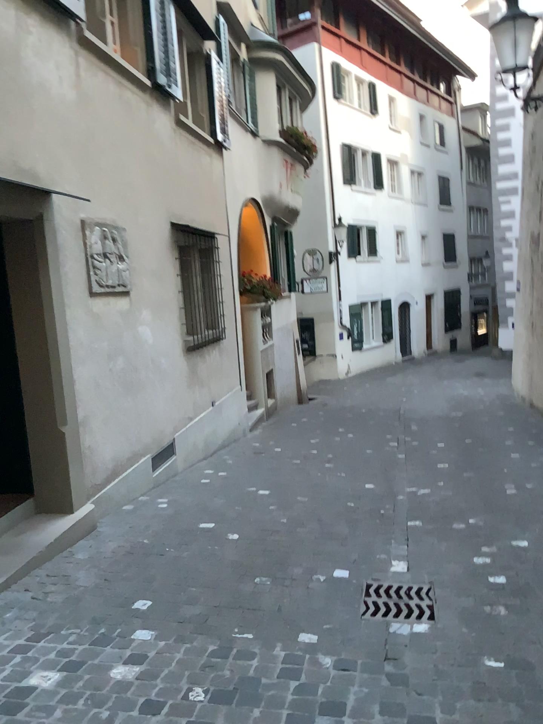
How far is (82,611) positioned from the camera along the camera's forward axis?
10.0ft

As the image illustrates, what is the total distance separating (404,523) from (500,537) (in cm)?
70

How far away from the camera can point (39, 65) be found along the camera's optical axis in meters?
4.27

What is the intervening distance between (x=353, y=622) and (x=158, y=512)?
236 centimetres

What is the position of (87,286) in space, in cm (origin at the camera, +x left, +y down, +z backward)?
(146, -55, -477)

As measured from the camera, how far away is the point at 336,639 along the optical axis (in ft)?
8.93

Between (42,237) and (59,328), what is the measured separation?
25.4 inches

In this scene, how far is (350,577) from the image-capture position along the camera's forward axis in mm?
3492

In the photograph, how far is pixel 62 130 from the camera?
450 cm

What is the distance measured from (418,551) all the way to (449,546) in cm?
22

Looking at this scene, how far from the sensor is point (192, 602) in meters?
3.14

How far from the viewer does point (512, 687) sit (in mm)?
2273

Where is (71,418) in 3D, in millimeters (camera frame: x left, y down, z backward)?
(1471, 476, -4410)

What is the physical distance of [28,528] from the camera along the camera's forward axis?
4.16 metres

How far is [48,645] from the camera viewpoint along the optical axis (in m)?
2.70

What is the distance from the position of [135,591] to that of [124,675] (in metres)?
0.91

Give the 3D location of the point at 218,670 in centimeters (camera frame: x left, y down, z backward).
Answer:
(21, 129, -244)
